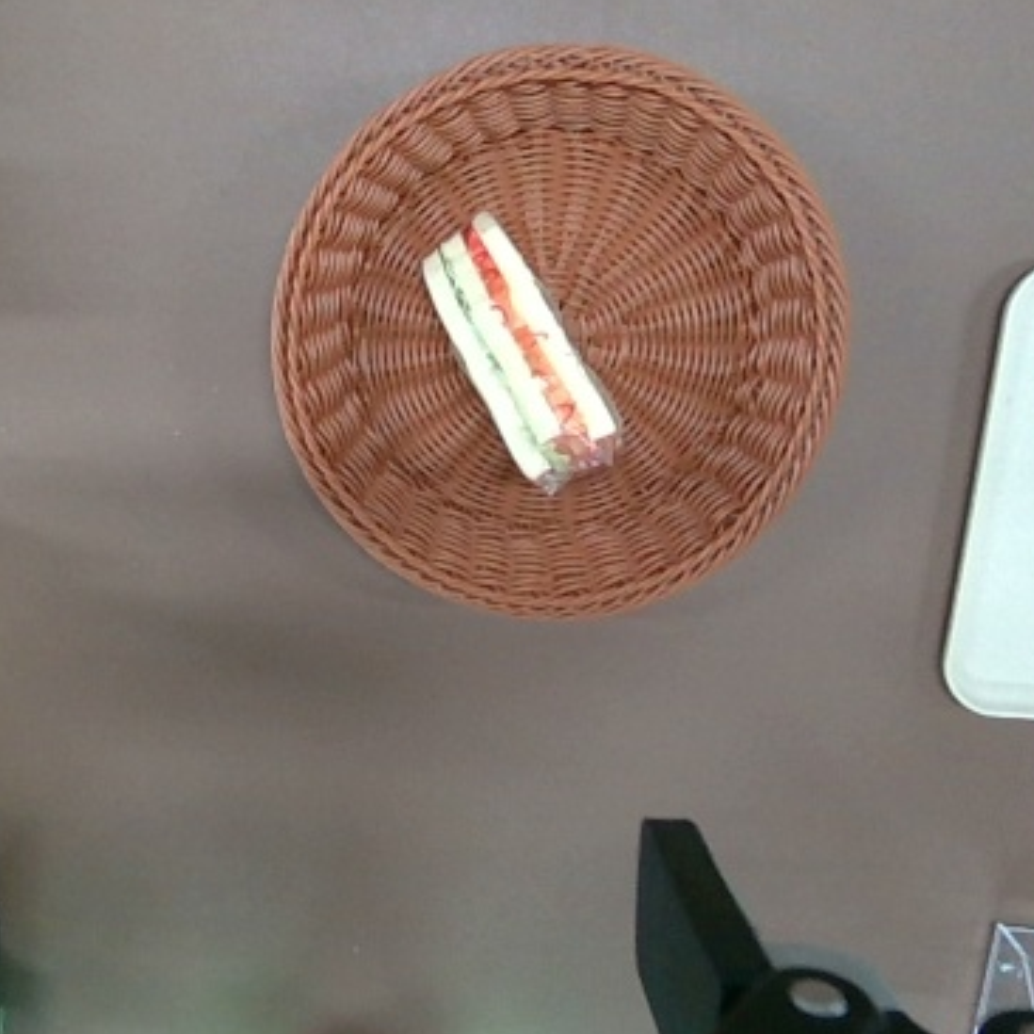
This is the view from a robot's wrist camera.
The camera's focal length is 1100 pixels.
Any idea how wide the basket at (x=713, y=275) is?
11.5 inches

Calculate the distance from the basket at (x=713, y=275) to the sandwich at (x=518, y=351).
5.5 inches

